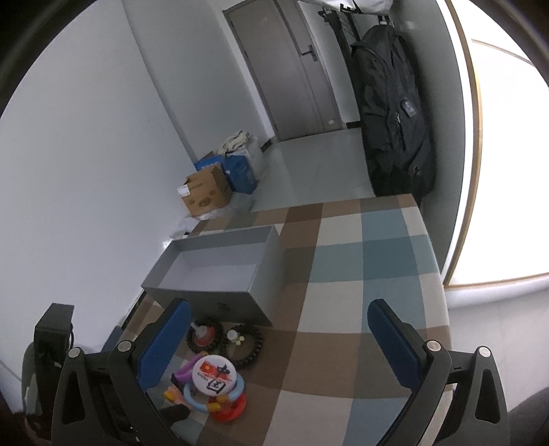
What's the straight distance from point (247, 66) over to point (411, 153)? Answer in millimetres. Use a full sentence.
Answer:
Point (411, 153) lies at a distance from point (247, 66) of about 2408 millimeters.
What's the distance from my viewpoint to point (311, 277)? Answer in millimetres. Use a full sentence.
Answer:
Along the camera's viewing axis, point (311, 277) is 246 millimeters out.
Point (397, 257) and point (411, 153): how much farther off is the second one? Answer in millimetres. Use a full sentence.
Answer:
Compared with point (397, 257), point (411, 153) is farther from the lens by 139 millimeters.
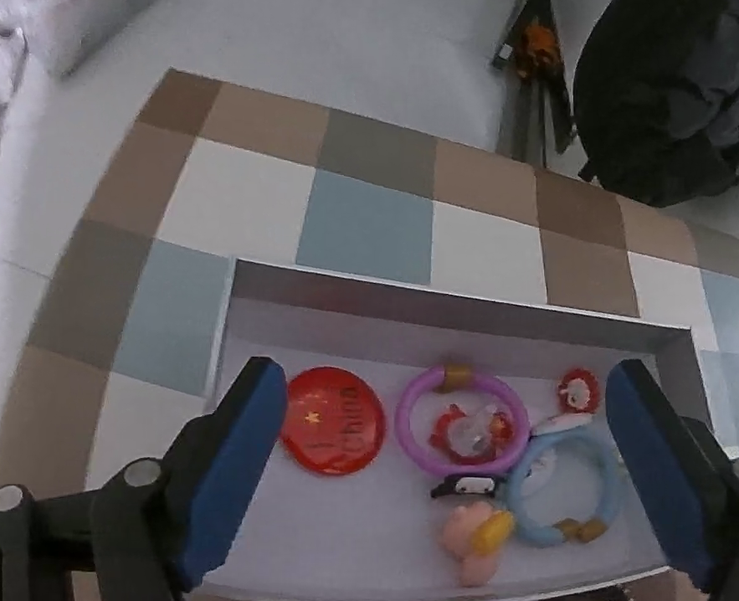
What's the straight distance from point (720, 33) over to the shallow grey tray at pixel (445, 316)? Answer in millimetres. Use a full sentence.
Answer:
The shallow grey tray at pixel (445, 316) lies at a distance from point (720, 33) of about 391 millimeters.
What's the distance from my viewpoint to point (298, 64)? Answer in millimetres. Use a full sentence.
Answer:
Along the camera's viewing axis, point (298, 64) is 901 millimeters out.
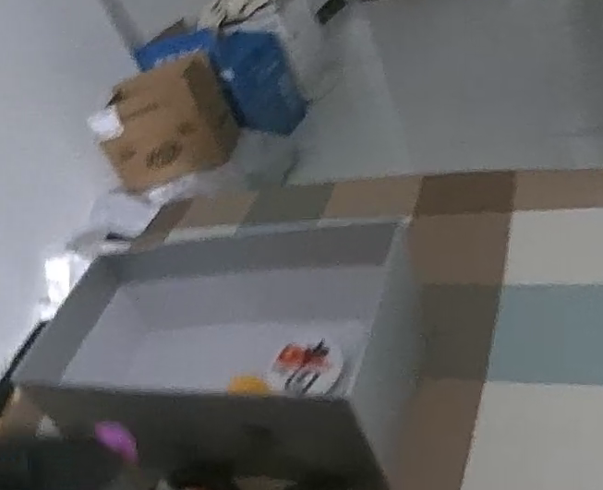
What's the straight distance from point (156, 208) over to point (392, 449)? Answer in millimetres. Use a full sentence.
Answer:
Point (392, 449) lies at a distance from point (156, 208) of about 1056 millimeters.
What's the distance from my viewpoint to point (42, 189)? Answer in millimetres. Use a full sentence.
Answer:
Along the camera's viewing axis, point (42, 189) is 1154 millimeters out.
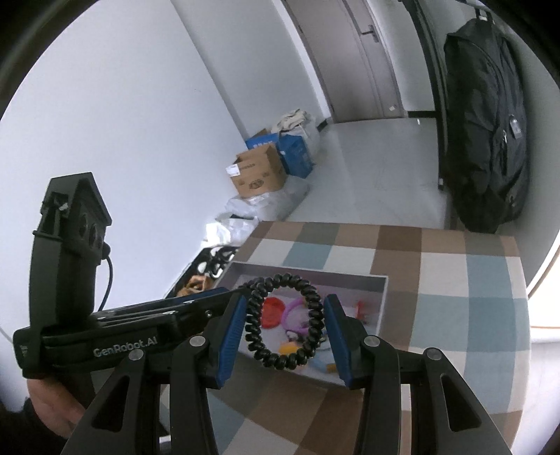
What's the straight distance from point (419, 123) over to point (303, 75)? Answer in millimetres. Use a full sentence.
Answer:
Point (303, 75) lies at a distance from point (419, 123) of about 1263 millimeters.
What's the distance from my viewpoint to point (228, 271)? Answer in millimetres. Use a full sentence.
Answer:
Along the camera's viewing axis, point (228, 271) is 251 millimeters out.
